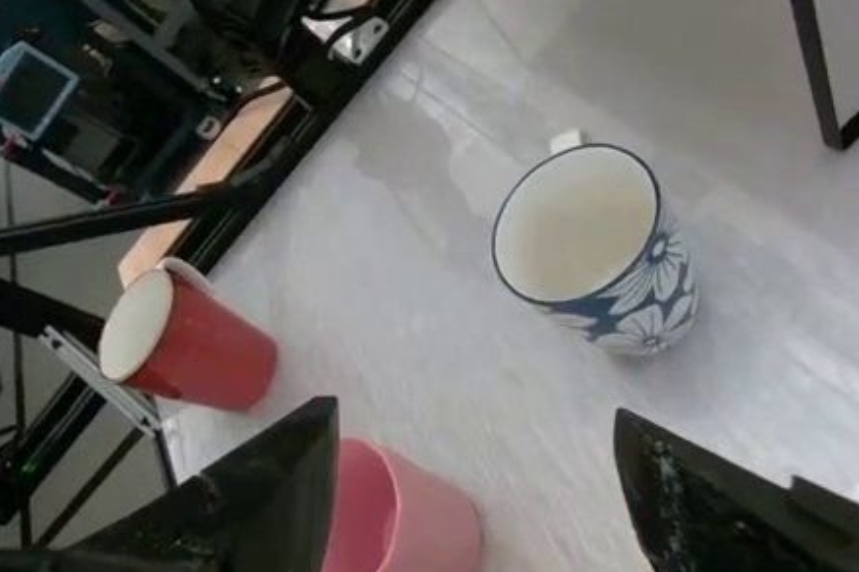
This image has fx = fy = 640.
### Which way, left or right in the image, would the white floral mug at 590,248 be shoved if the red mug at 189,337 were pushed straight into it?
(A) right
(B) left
A

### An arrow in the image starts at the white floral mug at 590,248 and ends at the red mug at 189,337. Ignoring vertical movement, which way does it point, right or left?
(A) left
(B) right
A

